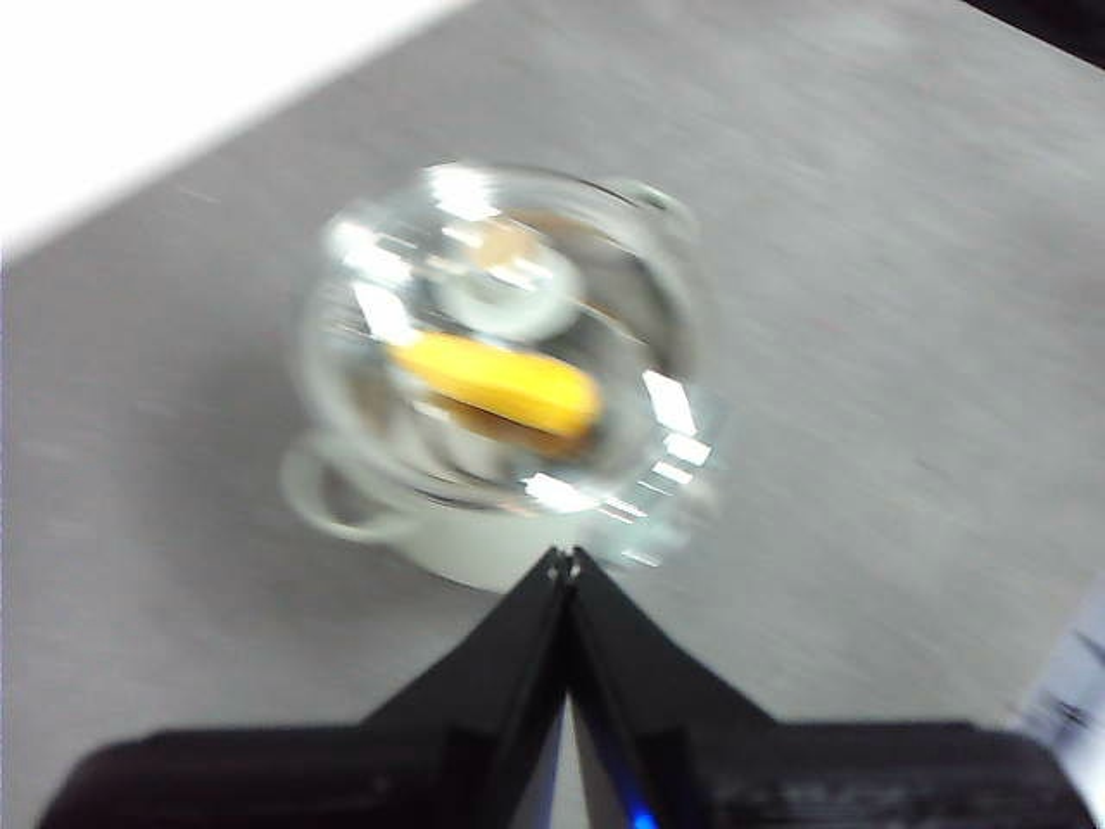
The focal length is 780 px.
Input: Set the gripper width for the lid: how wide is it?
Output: 232 millimeters
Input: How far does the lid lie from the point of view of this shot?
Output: 425 millimeters
